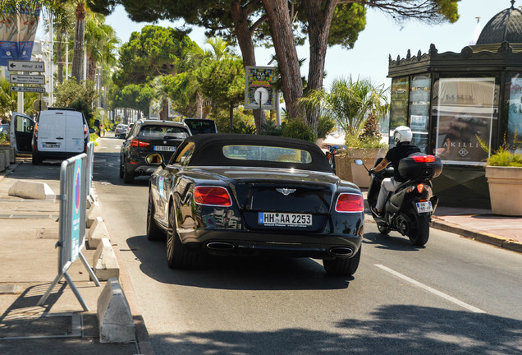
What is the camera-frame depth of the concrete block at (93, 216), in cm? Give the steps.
Edge pixels: (97, 201), (87, 228)
Actual size parallel to the image plane ≈ 41.3 cm
Size in the image = √((97 − 87)² + (228 − 201)²) = 29 px
Focal length ≈ 700 px
Distance from the camera = focal length × actual size / size in the image = 700 × 41.3 / 29 = 996.9 cm
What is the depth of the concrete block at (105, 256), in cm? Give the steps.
Edge pixels: (103, 237), (116, 278)
Actual size parallel to the image plane ≈ 40.2 cm
Size in the image = √((116 − 103)² + (278 − 237)²) = 43 px
Distance from the camera = focal length × actual size / size in the image = 700 × 40.2 / 43 = 654.4 cm
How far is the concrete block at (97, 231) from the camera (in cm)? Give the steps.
Edge pixels: (96, 217), (96, 247)
Actual size parallel to the image plane ≈ 35.9 cm
Size in the image = 247 − 217 = 30 px
Distance from the camera = focal length × actual size / size in the image = 700 × 35.9 / 30 = 837.7 cm
